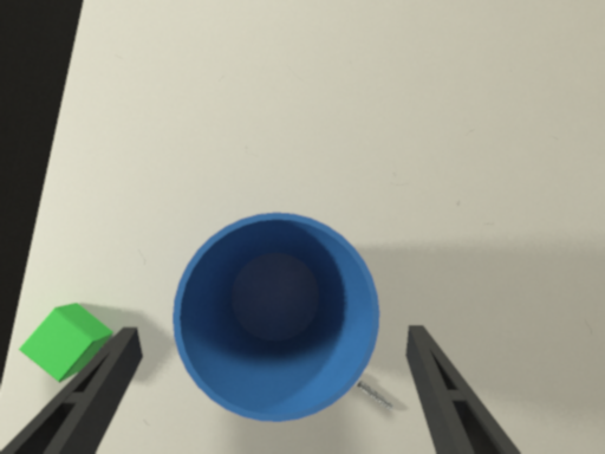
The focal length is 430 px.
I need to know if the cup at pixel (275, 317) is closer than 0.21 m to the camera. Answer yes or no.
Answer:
no
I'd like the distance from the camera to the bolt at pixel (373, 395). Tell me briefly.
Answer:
Close to 0.268 m.
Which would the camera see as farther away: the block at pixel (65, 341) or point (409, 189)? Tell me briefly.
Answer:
It's point (409, 189).
